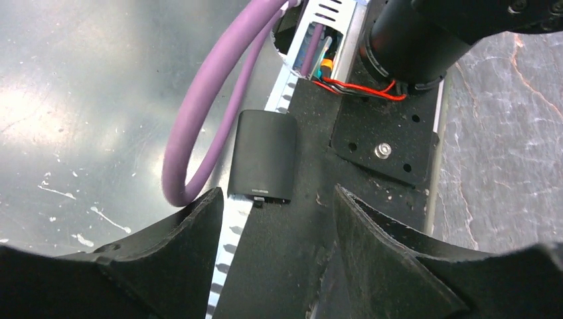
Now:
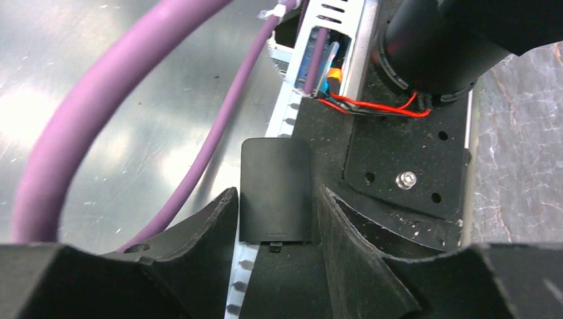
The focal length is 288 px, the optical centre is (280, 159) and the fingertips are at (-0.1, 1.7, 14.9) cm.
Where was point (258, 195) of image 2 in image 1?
[249, 155]
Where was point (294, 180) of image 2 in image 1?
[282, 147]
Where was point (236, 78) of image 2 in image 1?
[244, 64]
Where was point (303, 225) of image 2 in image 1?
[286, 185]
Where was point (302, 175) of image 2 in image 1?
[289, 143]
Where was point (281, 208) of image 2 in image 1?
[268, 168]
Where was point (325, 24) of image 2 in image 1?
[321, 21]
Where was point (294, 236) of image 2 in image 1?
[275, 194]
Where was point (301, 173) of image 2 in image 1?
[288, 142]
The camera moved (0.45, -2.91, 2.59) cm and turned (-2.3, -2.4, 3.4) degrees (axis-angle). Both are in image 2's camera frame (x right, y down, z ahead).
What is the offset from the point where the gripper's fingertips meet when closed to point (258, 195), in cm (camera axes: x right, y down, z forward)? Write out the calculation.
Match in image 1: (249, 155)
Lens distortion: small
With the camera's turn undone = (249, 155) rotated by (2.3, 2.4, -3.4) degrees = (261, 145)
Parallax in y = 145 - 195 = -50 px
Pixels from centre = 145 - 159 = -14 px
Depth = (focal length * move down - pixels from centre * move ahead) / parallax = (288 * (-2.91) - (-14) * 2.59) / (-50) = (-838.08 - (-36.26)) / (-50) = -801.82 / (-50) = 16.0 cm
Right of the camera = (x - centre x) * depth / focal length = (258 - 280) * 16.0 / 288 = -1.2 cm
Down from the camera = (y - centre y) * depth / focal length = (195 - 159) * 16.0 / 288 = 2.0 cm
From the fingertips = (right, down, depth) - fingertips = (-1.2, 2.0, 16.0) - (-0.1, 1.7, 14.9) = (-1.1, 0.3, 1.1) cm
Is that point where the fingertips would close? maybe
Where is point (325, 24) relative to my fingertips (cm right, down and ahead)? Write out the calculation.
Match in image 1: (321, 21)
Lens distortion: small
With the camera's turn undone = (321, 21) rotated by (2.3, 2.4, -3.4) degrees = (326, 3)
Parallax in y = 3 - 24 = -21 px
Pixels from centre = 3 - 159 = -156 px
Depth = (focal length * move down - pixels from centre * move ahead) / parallax = (288 * (-2.91) - (-156) * 2.59) / (-21) = (-838.08 - (-404.04)) / (-21) = -434.04 / (-21) = 20.7 cm
Right of the camera = (x - centre x) * depth / focal length = (325 - 280) * 20.7 / 288 = 3.2 cm
Down from the camera = (y - centre y) * depth / focal length = (24 - 159) * 20.7 / 288 = -9.7 cm
From the fingertips = (right, down, depth) - fingertips = (3.2, -9.7, 20.7) - (-0.1, 1.7, 14.9) = (3.3, -11.4, 5.8) cm
Is that point where the fingertips would close? no
